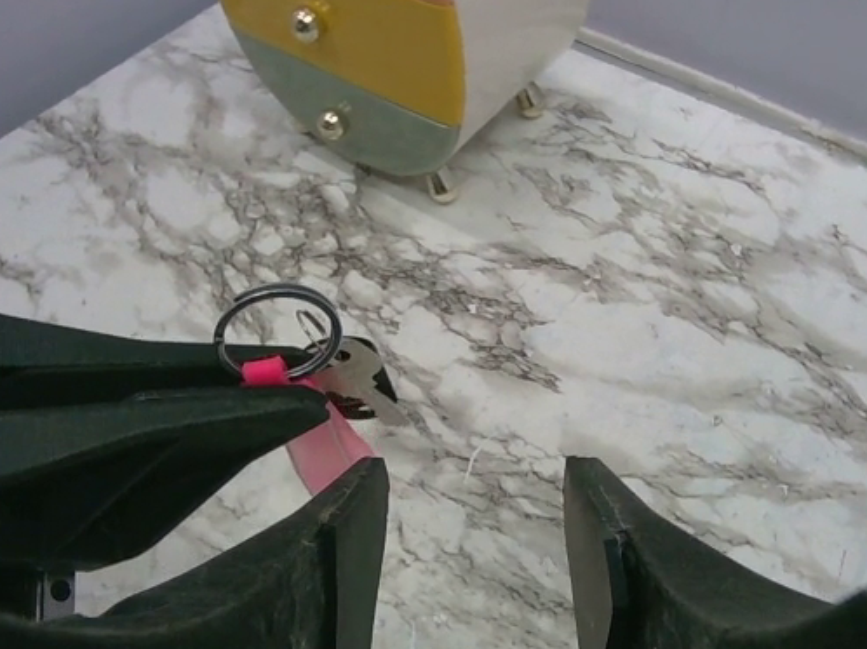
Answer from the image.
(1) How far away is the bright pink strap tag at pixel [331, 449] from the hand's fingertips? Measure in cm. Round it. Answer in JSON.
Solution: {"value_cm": 7}
